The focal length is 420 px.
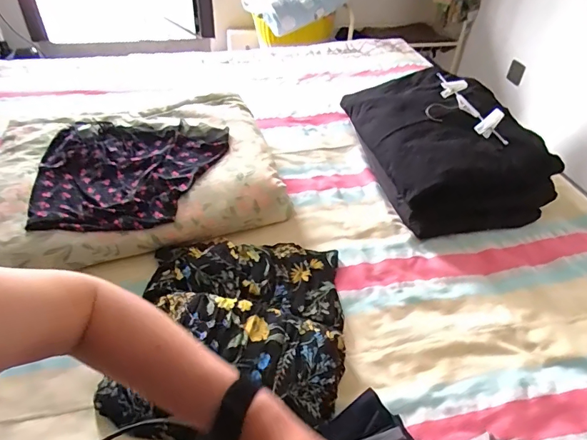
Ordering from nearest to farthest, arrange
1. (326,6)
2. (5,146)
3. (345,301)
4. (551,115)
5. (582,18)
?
(345,301), (5,146), (582,18), (551,115), (326,6)

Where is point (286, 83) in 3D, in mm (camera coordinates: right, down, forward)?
(-21, -432, 1335)

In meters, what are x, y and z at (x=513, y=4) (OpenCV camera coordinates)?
(1.017, -0.997, 1.958)

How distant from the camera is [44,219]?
746 mm

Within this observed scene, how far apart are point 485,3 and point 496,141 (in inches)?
66.76

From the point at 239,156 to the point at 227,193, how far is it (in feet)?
0.379

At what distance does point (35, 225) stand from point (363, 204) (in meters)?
0.626

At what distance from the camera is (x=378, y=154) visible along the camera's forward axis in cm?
95.1

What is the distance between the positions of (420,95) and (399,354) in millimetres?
655

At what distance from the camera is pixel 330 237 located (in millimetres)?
835

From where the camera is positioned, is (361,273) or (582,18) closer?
(361,273)

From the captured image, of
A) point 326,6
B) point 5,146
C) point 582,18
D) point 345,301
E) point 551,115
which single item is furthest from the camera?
point 326,6

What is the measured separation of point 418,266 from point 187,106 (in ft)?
2.234

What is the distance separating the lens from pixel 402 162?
88.9 centimetres

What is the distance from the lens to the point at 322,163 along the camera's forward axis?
104.2 centimetres

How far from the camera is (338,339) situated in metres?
0.610

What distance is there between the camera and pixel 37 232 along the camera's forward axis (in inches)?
28.57

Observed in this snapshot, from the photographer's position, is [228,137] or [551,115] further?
[551,115]

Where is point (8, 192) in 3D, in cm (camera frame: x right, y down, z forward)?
(-52.7, -5.1, 78.1)

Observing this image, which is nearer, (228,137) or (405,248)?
(405,248)

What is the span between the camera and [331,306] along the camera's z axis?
0.689m

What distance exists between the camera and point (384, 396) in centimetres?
58.6

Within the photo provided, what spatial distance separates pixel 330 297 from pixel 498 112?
1.730ft
